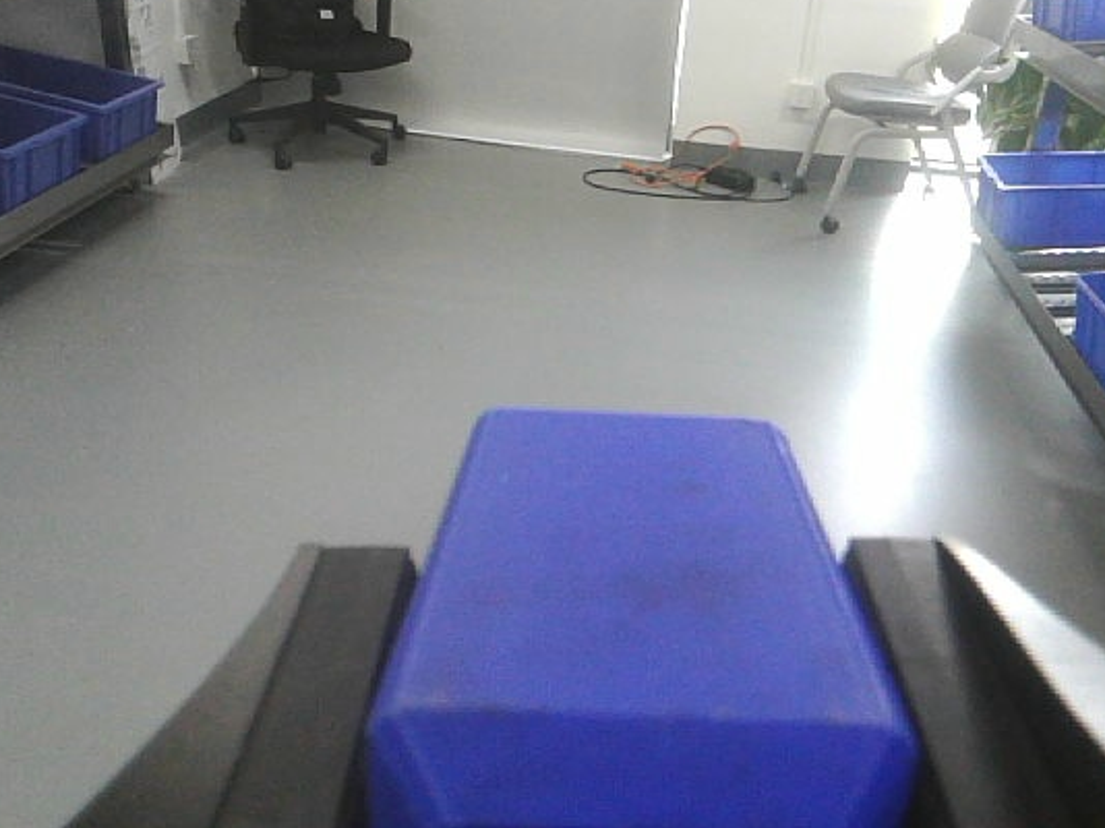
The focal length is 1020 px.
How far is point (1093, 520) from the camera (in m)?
1.912
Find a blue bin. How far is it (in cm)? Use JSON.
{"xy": [640, 675], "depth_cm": 8.2}
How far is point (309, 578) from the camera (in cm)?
9.8
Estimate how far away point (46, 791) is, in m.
1.214
